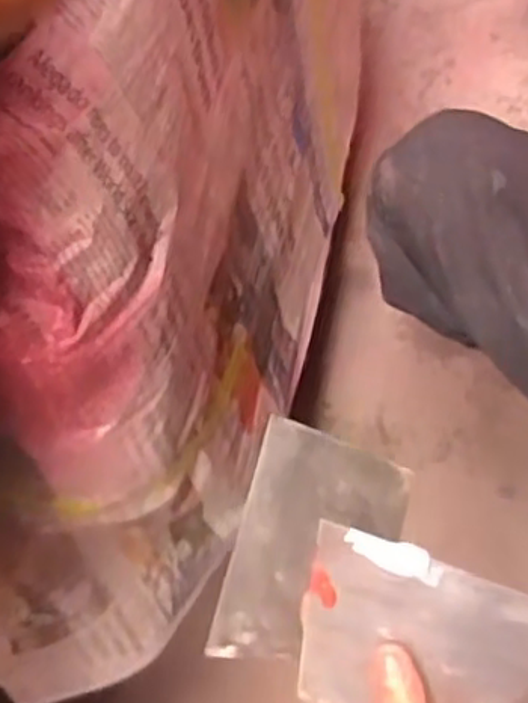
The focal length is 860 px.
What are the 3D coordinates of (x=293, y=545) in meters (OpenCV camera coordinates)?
(0.016, 0.099, 0.469)

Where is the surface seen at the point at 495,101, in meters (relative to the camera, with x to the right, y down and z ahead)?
(0.322, -0.346, 1.135)

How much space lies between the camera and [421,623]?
443 mm

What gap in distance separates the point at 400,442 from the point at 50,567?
1.545ft

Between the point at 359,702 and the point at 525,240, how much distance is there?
1.071 ft

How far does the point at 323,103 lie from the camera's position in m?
0.792

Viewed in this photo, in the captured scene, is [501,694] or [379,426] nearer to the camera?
[501,694]

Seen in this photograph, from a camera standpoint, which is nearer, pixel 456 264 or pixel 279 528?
pixel 279 528

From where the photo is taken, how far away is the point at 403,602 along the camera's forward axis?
44.0 centimetres

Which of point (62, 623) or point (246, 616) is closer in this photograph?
point (246, 616)

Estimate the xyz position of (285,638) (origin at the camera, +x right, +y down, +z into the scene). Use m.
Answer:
(0.013, 0.146, 0.474)

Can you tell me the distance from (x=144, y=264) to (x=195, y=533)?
26.4 cm

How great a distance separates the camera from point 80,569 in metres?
0.578

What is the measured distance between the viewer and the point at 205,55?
49.0 centimetres

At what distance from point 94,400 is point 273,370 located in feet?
0.953

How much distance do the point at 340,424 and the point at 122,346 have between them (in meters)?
0.516

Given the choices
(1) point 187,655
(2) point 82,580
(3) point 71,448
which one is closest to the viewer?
(3) point 71,448

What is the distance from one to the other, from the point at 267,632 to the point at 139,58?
300 millimetres

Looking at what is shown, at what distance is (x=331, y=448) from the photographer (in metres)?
0.466

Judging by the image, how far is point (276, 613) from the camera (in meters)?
0.472

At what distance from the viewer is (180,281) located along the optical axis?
492 mm

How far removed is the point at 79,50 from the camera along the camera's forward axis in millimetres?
381

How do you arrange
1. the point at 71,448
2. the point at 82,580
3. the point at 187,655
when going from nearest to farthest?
1. the point at 71,448
2. the point at 82,580
3. the point at 187,655
